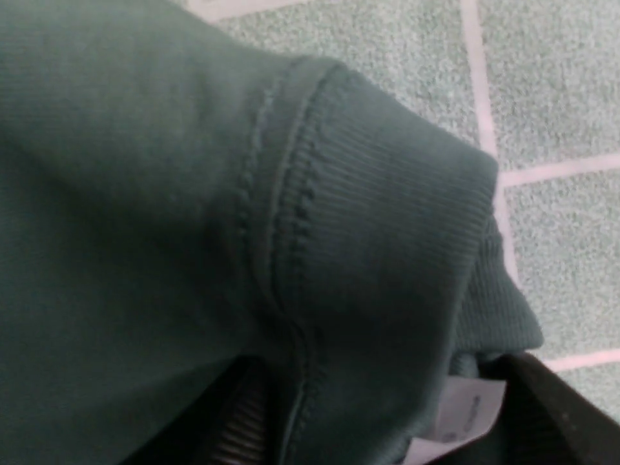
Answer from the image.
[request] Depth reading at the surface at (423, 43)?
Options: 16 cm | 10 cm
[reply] 10 cm
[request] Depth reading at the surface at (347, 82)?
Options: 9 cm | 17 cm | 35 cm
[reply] 9 cm
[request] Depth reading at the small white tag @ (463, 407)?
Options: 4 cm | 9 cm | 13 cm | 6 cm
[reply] 9 cm
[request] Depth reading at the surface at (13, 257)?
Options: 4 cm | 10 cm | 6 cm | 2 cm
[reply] 10 cm
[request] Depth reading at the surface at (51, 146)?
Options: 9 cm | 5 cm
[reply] 9 cm
